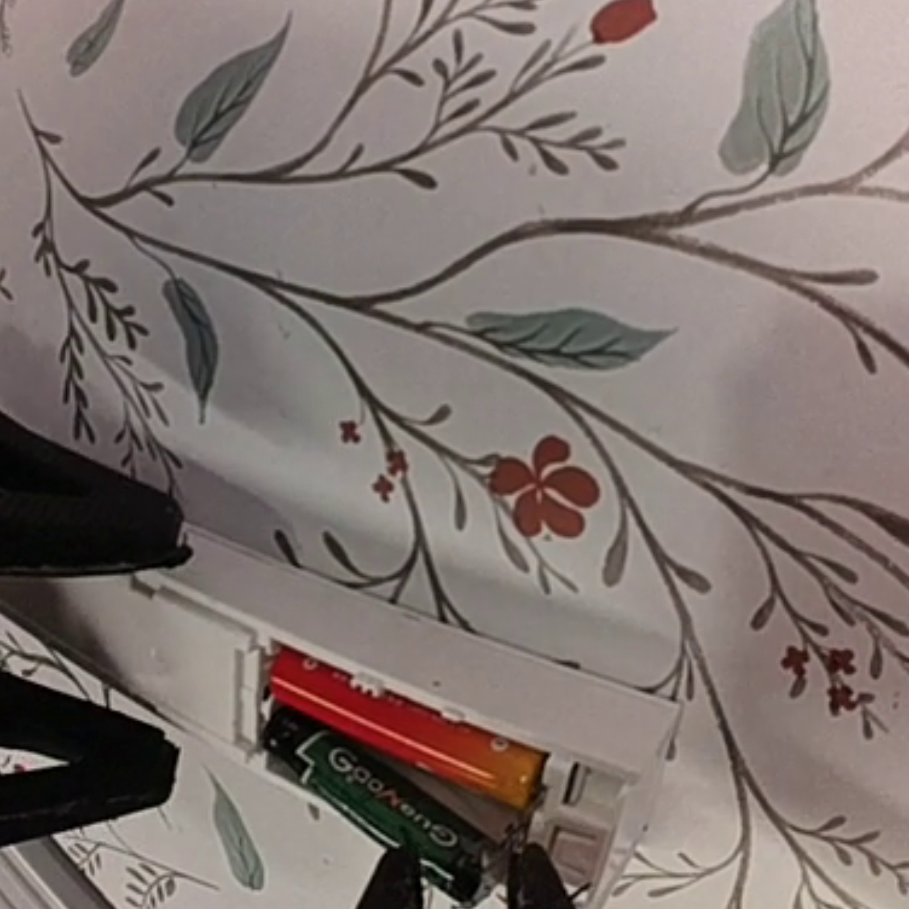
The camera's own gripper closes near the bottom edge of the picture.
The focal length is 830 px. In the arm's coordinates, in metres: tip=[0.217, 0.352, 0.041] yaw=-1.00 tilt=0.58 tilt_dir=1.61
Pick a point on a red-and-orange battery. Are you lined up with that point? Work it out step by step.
Red-and-orange battery: pixel (465, 755)
Going straight down, the gripper lands at: (504, 829)
Gap right in the image ≈ -0.007 m
Gap up in the image ≈ 0.010 m
Image right, in the arm's axes = (cos(yaw), sin(yaw)) = (cos(-1.00), sin(-1.00)) = (0.540, -0.841)
Image up, in the arm's axes = (-sin(yaw), cos(yaw)) = (0.841, 0.540)
Move = gap right × image right + gap up × image up = -0.007 × (0.540, -0.841) + 0.010 × (0.841, 0.540) = (0.005, 0.011) m
Target = tip + move = (0.217, 0.352) + (0.005, 0.011) = (0.222, 0.363) m
Length of the move = √(0.005² + 0.011²) = 0.012 m
Lined up (within 0.02 m)? 0.012 < 0.02, so yes
